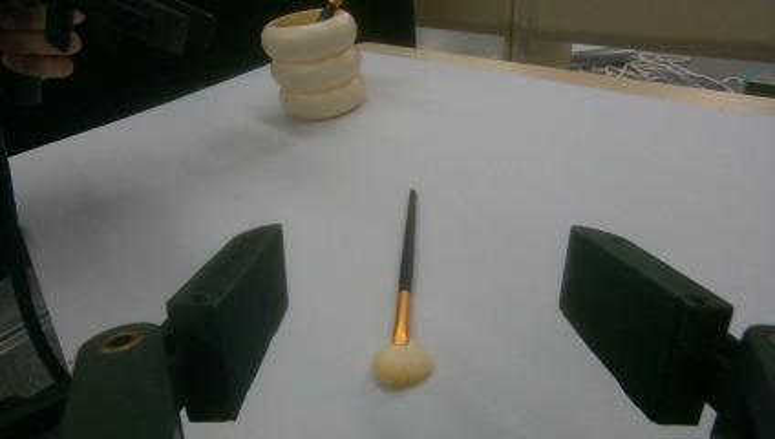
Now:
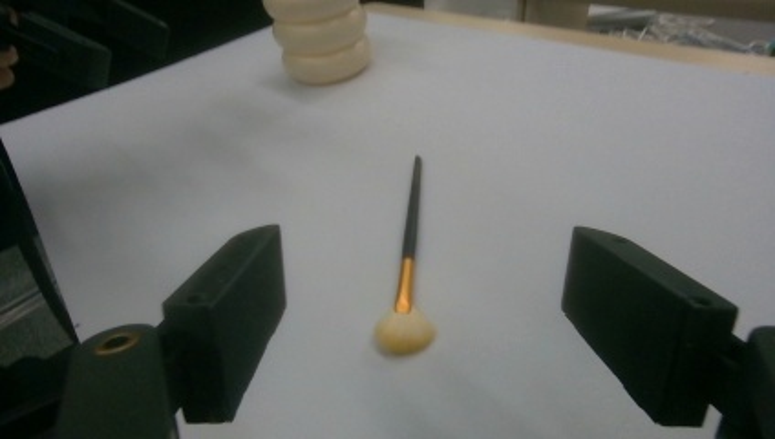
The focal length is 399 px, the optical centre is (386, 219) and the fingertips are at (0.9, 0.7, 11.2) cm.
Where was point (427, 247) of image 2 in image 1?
[423, 277]
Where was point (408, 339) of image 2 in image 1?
[406, 372]
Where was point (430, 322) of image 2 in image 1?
[428, 354]
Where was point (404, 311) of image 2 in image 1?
[402, 344]
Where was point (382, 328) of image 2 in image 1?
[381, 361]
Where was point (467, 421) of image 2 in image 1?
out of view
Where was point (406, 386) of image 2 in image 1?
[405, 420]
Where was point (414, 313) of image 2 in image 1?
[411, 345]
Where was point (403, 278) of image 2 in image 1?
[400, 311]
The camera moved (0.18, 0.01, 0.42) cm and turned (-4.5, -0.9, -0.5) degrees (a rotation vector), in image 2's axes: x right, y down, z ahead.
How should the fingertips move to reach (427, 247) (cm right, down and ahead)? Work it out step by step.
In image 1: (423, 277)
Lens distortion: small
Corrected for the turn = (423, 277) rotated by (4.5, 0.9, 0.5) degrees = (429, 246)
Shift in x = 429 - 427 = 2 px, too small to triangulate
Depth ~ 24.3 cm
Right of the camera = (x - centre x) * depth / focal length = (427 - 386) * 24.3 / 399 = 2.5 cm
Down from the camera = (y - centre y) * depth / focal length = (247 - 219) * 24.3 / 399 = 1.7 cm
From the fingertips = (right, down, depth) - fingertips = (2.5, 1.7, 24.3) - (0.9, 0.7, 11.2) = (1.6, 1.0, 13.1) cm
Would closing now pinch that exact spot? no
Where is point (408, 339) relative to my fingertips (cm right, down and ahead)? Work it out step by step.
In image 1: (406, 372)
Lens distortion: small
Corrected for the turn = (406, 372) rotated by (4.5, 0.9, 0.5) degrees = (411, 337)
Shift in x = 411 - 408 = 3 px, too small to triangulate
Depth ~ 19.2 cm
Right of the camera = (x - centre x) * depth / focal length = (408 - 386) * 19.2 / 399 = 1.1 cm
Down from the camera = (y - centre y) * depth / focal length = (339 - 219) * 19.2 / 399 = 5.8 cm
From the fingertips = (right, down, depth) - fingertips = (1.1, 5.8, 19.2) - (0.9, 0.7, 11.2) = (0.2, 5.1, 8.0) cm
Would closing now pinch that exact spot? no
